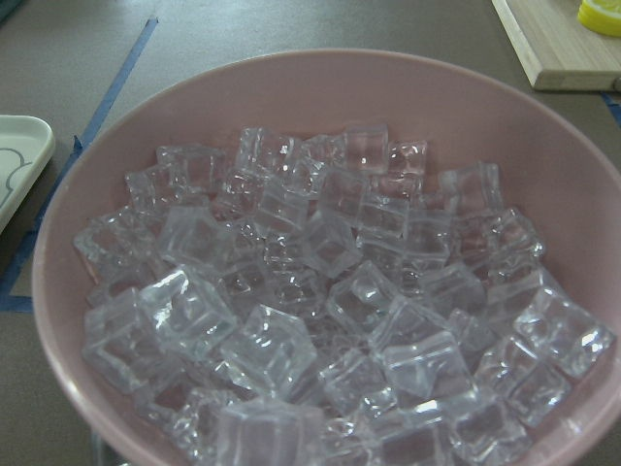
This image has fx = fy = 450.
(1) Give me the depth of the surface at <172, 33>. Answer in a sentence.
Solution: The image puts the surface at <172, 33> at a depth of 42.8 centimetres.
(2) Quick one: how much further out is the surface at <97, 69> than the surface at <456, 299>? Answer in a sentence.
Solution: Depth-wise, the surface at <97, 69> exceeds the surface at <456, 299> by 19.8 centimetres.
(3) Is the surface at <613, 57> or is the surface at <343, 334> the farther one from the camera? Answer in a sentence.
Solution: Seen from the camera, of the surface at <613, 57> and the surface at <343, 334> the further one is the surface at <613, 57>.
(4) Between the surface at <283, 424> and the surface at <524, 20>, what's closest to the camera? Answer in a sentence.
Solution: Comparing the surface at <283, 424> with the surface at <524, 20>, the nearer to the camera is the surface at <283, 424>.
